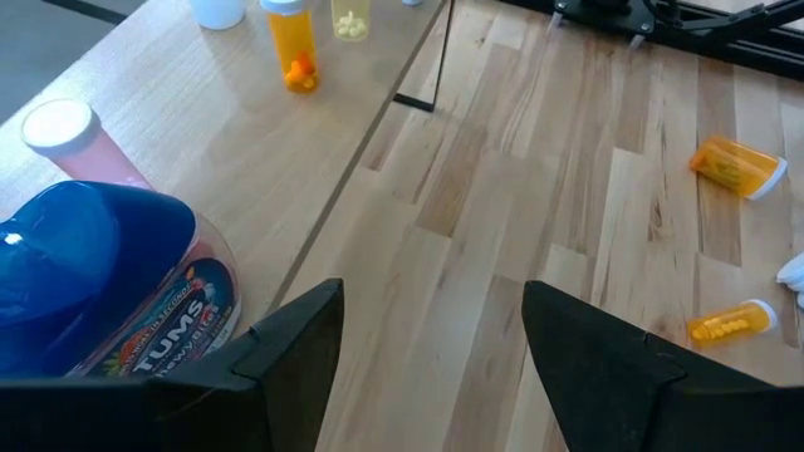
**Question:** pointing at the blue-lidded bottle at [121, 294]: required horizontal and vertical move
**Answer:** Left by 3.5 in and up by 0.0 in

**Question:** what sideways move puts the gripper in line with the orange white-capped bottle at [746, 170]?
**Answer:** Right by 12.8 in

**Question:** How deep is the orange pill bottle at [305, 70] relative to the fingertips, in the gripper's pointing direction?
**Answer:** 6.7 in

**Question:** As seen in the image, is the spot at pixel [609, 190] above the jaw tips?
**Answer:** Yes

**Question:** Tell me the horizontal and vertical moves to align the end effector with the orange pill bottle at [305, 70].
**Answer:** Left by 2.8 in and up by 2.4 in

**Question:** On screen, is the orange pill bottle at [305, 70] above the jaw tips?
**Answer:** Yes

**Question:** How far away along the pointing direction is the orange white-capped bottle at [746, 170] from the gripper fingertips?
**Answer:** 11.7 in

